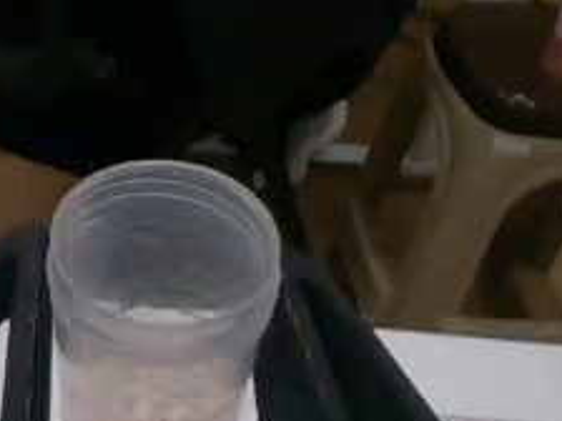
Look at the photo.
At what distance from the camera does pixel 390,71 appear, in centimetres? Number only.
203.8

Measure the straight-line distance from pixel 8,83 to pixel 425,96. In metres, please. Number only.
0.601

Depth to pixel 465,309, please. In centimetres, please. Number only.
143.0

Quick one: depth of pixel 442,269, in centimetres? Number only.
112.5

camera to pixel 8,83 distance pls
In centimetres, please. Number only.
84.4

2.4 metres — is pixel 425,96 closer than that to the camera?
yep

